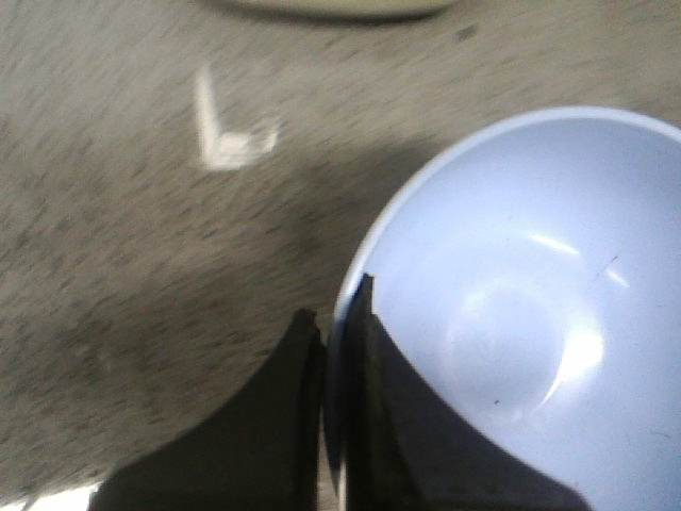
**Which one is farther, camera-wise: the spot at (x=663, y=301) or the spot at (x=277, y=351)? Reply in plain English.**
Looks like the spot at (x=663, y=301).

**Find out if the spot at (x=416, y=246) is farther than 0.3 m from the camera**
no

**how far the spot at (x=603, y=44) from the spot at (x=168, y=464)
Use meters. Reply in plain English.**
Estimated: 0.30 m.

**Find the real distance, not the image one, between the spot at (x=44, y=309) and the spot at (x=663, y=301). Use meters. Reply in plain English.**
About 0.20 m.

